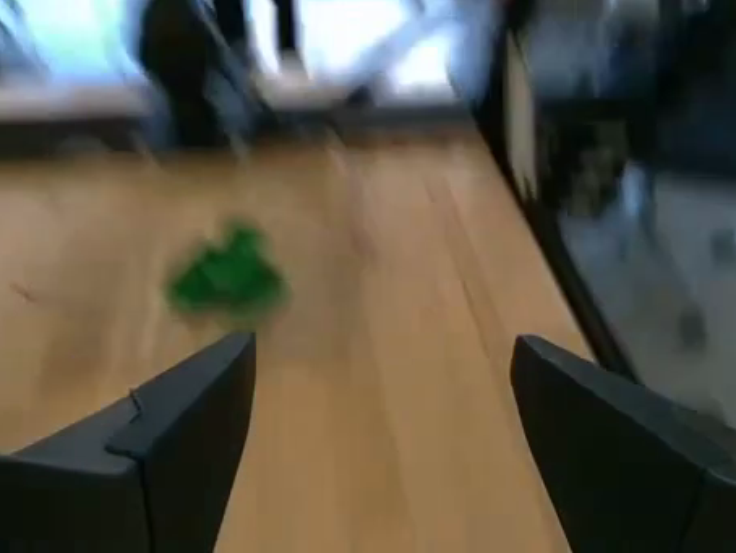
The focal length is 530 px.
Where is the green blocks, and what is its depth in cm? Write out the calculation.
Position in the image: (229, 273)
Edge pixels: (197, 248), (262, 318)
Span in pixels = √((262 − 197)² + (318 − 248)²) = 96 px
True span ≈ 9.4 cm
Distance = focal length × true span / span in pixels = 530 × 9.4 / 96 = 51.9 cm
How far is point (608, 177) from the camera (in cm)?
73.6
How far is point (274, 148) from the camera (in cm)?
67.8
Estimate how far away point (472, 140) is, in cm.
70.8
